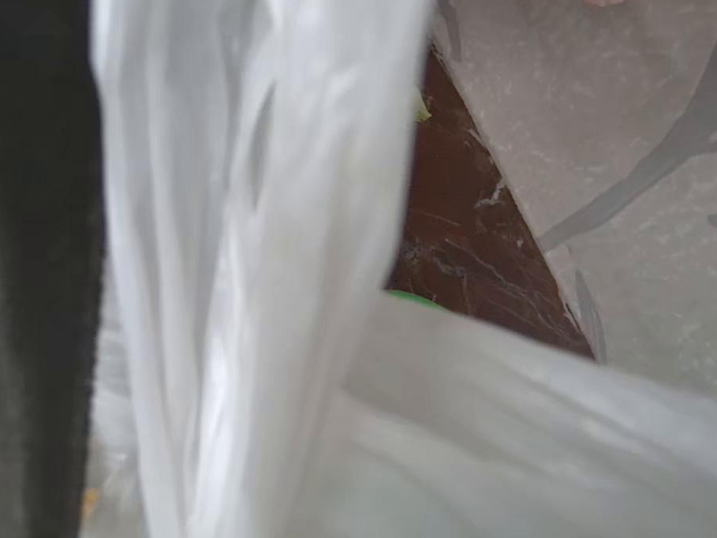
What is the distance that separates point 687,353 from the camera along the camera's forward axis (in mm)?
575

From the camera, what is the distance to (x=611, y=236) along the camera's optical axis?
621mm

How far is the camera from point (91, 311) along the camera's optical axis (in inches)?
1.98

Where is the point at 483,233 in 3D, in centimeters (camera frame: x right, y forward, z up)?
(11.8, 61.2, 3.2)

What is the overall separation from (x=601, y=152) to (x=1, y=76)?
25.39 inches

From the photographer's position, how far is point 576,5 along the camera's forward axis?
2.083 ft

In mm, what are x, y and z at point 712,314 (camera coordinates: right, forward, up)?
(289, 560, -40)

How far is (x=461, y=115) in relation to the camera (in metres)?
0.692

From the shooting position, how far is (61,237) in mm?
46

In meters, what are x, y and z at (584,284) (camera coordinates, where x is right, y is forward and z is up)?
(0.221, 0.643, -0.018)

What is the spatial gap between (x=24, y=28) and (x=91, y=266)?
0.021m

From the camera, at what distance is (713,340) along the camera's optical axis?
22.09 inches

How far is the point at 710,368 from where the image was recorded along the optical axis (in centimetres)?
56.2

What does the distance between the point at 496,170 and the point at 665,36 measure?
6.72 inches

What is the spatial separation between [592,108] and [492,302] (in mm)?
210

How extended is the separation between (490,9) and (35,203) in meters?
0.743

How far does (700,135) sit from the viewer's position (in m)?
0.560
